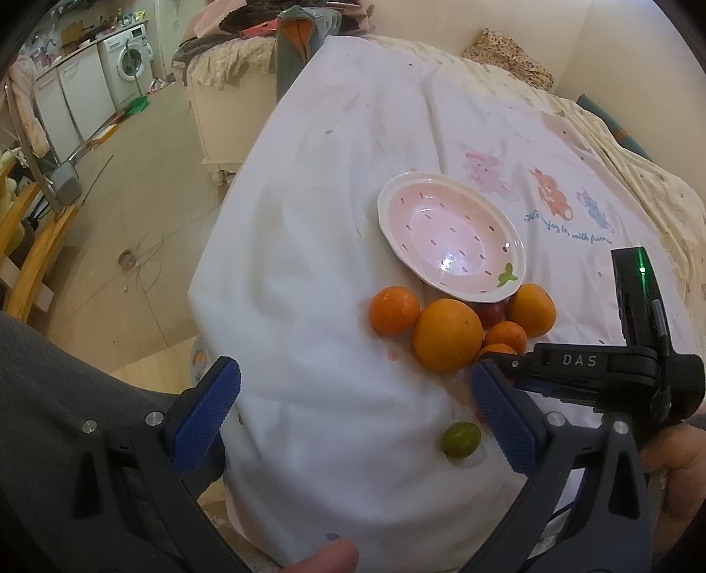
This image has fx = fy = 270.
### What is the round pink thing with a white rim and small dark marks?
It is a dish with a strawberry-like pattern.

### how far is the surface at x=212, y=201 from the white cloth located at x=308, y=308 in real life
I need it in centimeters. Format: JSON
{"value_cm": 93.1}

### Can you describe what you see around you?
I see a bed or table draped with a pale sheet that has small cartoon animals printed on it, and some fruit gathered next to a dish. Dark gripper fingers with blue pads reach in from the bottom, and a hand is visible at the right edge. In the background there is a kitchen-like area with white cabinets and a front-loading appliance.

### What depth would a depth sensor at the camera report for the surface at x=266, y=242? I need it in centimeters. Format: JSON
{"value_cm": 25.6}

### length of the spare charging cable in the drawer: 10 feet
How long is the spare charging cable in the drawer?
The spare charging cable in the drawer is 10 feet long.

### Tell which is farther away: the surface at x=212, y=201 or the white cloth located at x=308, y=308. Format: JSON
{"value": "surface at x=212, y=201"}

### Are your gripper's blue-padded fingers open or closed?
They are open.

